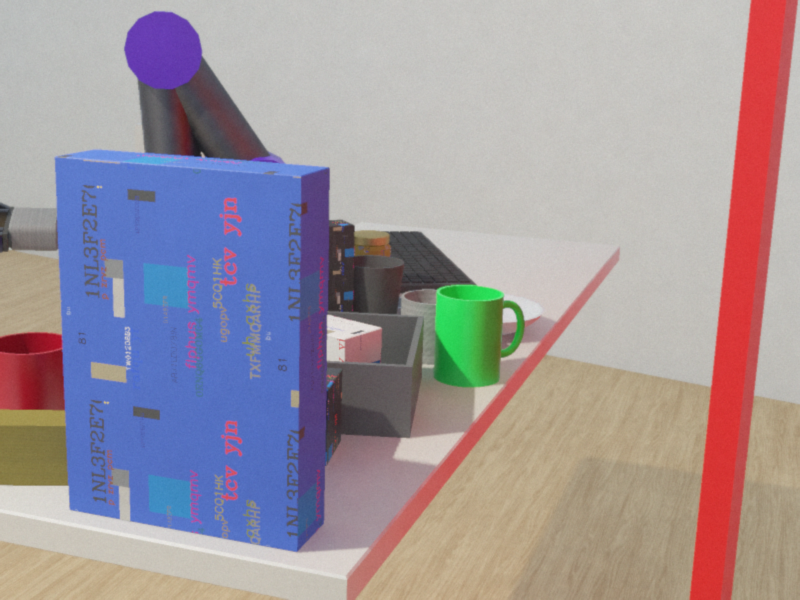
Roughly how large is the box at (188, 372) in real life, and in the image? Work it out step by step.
Actual size ≈ 30.1 cm
Endpoints: (186, 531), (192, 157)
Size in pixels = √((192 - 186)² + (531 - 157)²) = 374 px
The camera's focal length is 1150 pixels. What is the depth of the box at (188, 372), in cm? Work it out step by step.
Depth = focal length · actual size / size in pixels = 1150 · 30.1 / 374 = 92.6 cm
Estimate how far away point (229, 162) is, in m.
0.889
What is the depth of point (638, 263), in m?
4.249
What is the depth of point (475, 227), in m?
4.586
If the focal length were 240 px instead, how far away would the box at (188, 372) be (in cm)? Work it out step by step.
Depth = focal length · actual size / size in pixels = 240 · 30.1 / 374 = 19.3 cm
